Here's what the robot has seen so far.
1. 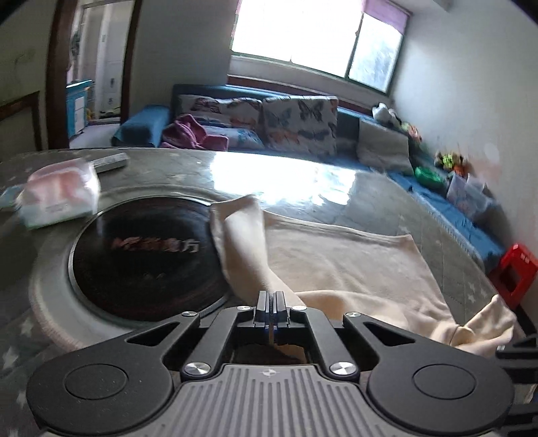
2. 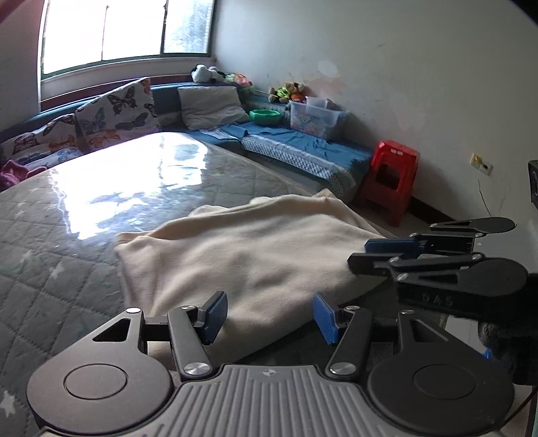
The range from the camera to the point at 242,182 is three hundred eighty-two millimetres.
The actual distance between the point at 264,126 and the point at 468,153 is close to one thousand six hundred two millimetres.
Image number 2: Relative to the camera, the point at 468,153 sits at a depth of one thousand two hundred ninety-five millimetres.
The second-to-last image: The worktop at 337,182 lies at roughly five hundred sixty millimetres from the camera.
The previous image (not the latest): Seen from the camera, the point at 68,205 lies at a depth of two hundred fifty-four millimetres.
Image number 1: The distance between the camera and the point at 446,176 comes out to one thousand seven hundred seventy-seven millimetres.
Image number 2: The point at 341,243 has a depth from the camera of two hundred forty-four millimetres.
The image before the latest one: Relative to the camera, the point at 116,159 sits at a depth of four hundred twenty-one millimetres.
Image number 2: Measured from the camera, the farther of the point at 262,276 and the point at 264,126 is the point at 264,126.
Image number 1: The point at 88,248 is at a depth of two hundred fifty-four millimetres.
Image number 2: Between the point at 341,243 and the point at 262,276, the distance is ninety-six millimetres.
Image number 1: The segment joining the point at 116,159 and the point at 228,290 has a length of three hundred eighty millimetres.
